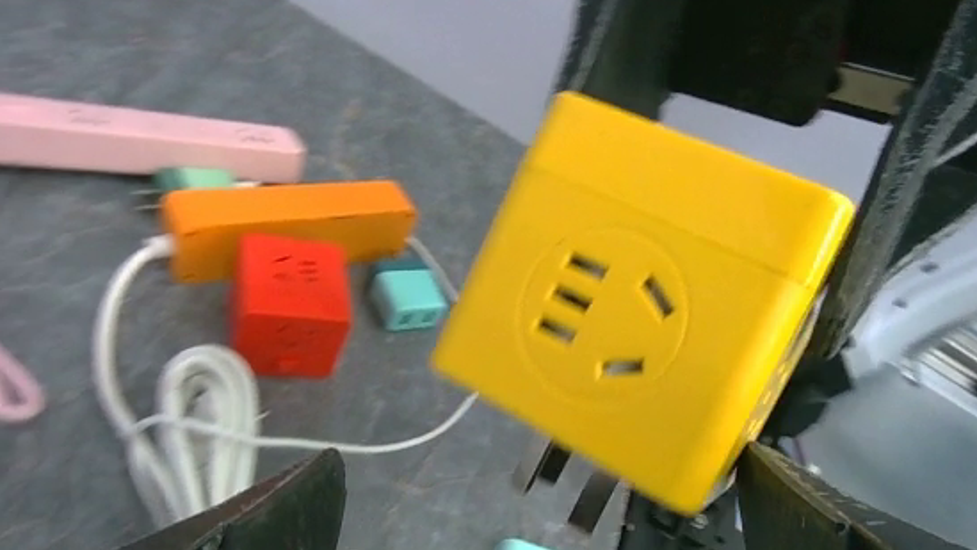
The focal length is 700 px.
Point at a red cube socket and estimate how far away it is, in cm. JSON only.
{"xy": [292, 285], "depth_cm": 38.8}
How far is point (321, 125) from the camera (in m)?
0.57
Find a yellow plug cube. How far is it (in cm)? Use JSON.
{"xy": [632, 312], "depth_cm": 12.1}
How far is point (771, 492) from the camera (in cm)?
12.6
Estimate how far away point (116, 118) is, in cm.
43.3
